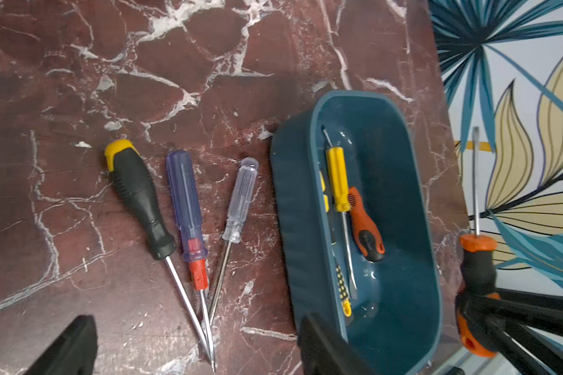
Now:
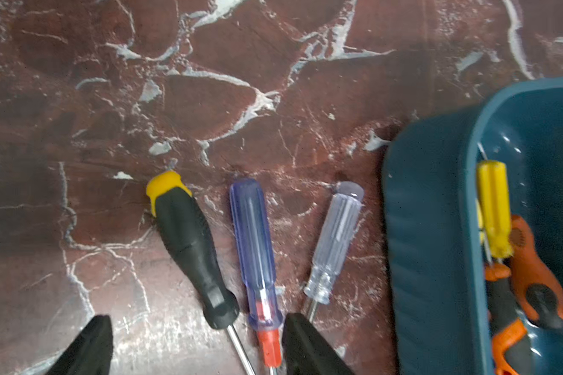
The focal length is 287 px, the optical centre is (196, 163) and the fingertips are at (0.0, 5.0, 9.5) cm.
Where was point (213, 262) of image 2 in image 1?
[156, 206]
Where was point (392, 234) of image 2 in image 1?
[279, 195]
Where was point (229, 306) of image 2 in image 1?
[168, 239]
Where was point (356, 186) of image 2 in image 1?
[254, 160]
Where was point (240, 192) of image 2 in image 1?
[174, 159]
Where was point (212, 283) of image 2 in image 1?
[156, 221]
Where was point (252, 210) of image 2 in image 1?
[183, 172]
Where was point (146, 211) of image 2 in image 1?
[102, 172]
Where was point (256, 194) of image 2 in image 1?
[186, 160]
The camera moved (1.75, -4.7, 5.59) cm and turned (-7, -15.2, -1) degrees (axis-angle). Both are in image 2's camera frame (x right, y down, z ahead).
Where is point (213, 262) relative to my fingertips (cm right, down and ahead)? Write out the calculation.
In image 1: (156, 206)
Lens distortion: small
With the camera's turn undone = (156, 206) rotated by (7, 15.2, 1) degrees = (232, 170)
Disparity in y = 170 − 262 = -92 px
Pixels from centre = 170 − 163 = 7 px
Depth = (focal length × move down − pixels from centre × move ahead) ÷ disparity = (287 × (-4.7) − 7 × 5.59) ÷ (-92) = (-1348.9 − 39.13) ÷ (-92) = -1388.03 ÷ (-92) = 15.1 cm
Right of the camera ≈ 0.9 cm
Down from the camera ≈ 4.9 cm
Offset = (right, down, depth) − fingertips = (0.9, 4.9, 15.1) − (0.0, 5.0, 9.5) = (0.9, -0.1, 5.6) cm
Between the fingers? no
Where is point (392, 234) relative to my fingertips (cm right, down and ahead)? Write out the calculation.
In image 1: (279, 195)
Lens distortion: small
With the camera's turn undone = (279, 195) rotated by (7, 15.2, 1) degrees = (369, 164)
Disparity in y = 164 − 234 = -70 px
Pixels from centre = 164 − 163 = 1 px
Depth = (focal length × move down − pixels from centre × move ahead) ÷ disparity = (287 × (-4.7) − 1 × 5.59) ÷ (-70) = (-1348.9 − 5.59) ÷ (-70) = -1354.49 ÷ (-70) = 19.3 cm
Right of the camera ≈ 13.1 cm
Down from the camera ≈ 4.5 cm
Offset = (right, down, depth) − fingertips = (13.1, 4.5, 19.3) − (0.0, 5.0, 9.5) = (13.1, -0.5, 9.8) cm
Between the fingers? no
